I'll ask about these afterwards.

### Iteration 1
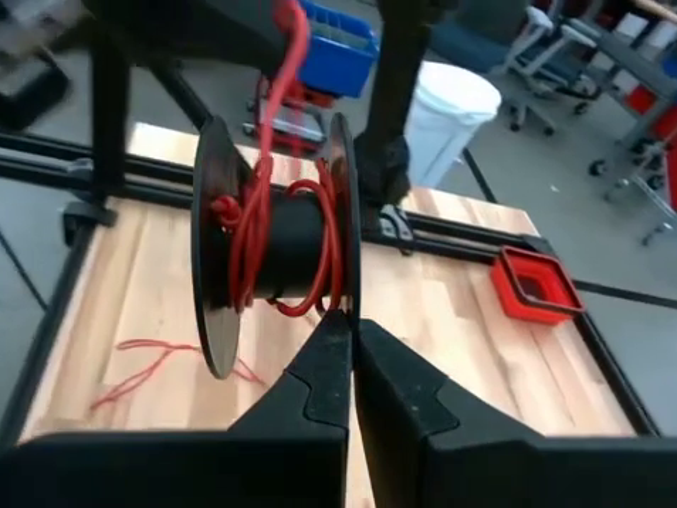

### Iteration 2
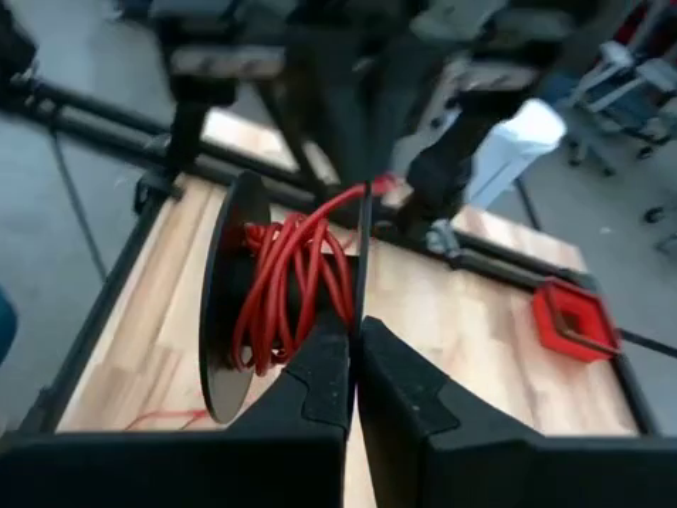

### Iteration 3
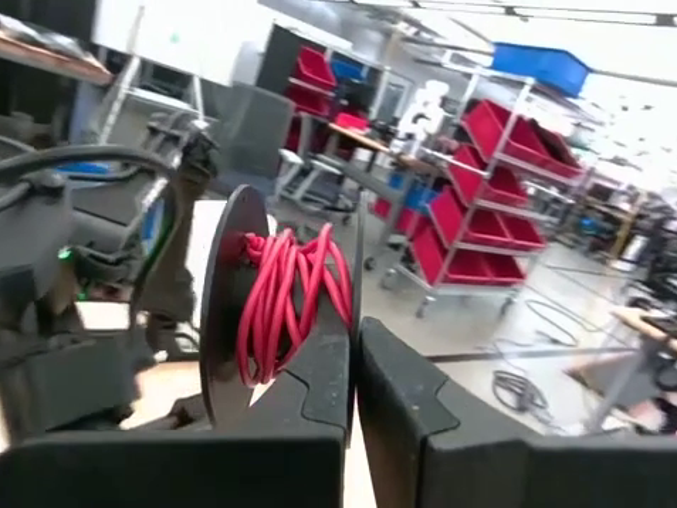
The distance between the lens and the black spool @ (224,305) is 0.12 metres.
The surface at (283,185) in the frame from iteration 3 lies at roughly 3.56 metres from the camera.
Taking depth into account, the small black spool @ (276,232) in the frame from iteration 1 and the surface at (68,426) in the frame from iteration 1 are 0.38 metres apart.
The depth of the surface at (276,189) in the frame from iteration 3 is 3.16 metres.
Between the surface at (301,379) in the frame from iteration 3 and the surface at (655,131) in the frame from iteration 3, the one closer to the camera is the surface at (301,379) in the frame from iteration 3.
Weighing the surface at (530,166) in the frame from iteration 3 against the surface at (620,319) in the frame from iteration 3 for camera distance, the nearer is the surface at (620,319) in the frame from iteration 3.
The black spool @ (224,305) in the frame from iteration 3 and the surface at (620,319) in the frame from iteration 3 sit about 2.60 metres from each other.
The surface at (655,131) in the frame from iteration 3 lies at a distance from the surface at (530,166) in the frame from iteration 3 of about 2.63 metres.
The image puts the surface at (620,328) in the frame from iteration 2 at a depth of 2.28 metres.
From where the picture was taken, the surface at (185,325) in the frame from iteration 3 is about 0.78 metres away.
